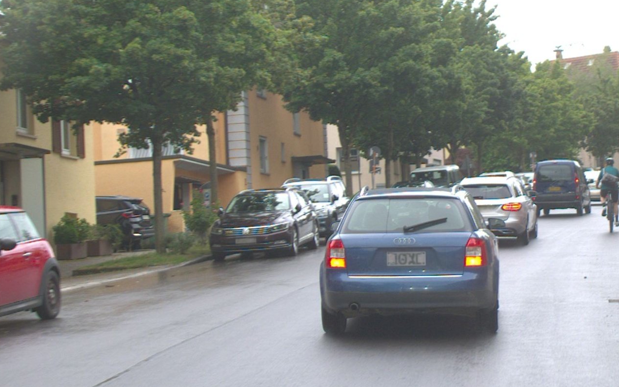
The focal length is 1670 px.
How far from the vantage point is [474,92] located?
70.6 meters

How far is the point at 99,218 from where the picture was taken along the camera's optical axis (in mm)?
42660

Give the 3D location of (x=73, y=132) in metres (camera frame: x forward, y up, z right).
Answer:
(43.25, 1.58, -6.08)

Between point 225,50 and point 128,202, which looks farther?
point 128,202

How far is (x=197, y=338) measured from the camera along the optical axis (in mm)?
16051

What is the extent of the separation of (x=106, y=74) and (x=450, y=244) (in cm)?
2023

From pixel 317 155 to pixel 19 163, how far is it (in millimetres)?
26597

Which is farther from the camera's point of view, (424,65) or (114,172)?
(424,65)

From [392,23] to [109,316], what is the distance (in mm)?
38720

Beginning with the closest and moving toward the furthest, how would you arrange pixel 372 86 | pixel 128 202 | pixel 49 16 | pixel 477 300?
pixel 477 300 → pixel 49 16 → pixel 128 202 → pixel 372 86

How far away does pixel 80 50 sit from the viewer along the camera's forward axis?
35460mm

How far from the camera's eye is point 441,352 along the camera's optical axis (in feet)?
47.1

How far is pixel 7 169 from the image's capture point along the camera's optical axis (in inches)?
1511

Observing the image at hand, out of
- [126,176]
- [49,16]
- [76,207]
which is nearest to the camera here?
[49,16]

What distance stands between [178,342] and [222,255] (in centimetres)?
1993

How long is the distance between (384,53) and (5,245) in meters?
42.0

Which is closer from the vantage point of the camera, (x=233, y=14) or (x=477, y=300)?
(x=477, y=300)

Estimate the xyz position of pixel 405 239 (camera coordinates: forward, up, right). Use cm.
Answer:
(1510, -42, 87)

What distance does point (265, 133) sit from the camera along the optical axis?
5882 centimetres

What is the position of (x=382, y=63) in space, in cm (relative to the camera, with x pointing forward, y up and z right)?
(5756, 444, 250)

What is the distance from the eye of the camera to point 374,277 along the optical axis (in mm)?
15170

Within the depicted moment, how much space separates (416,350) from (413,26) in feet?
138

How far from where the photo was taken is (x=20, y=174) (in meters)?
39.7
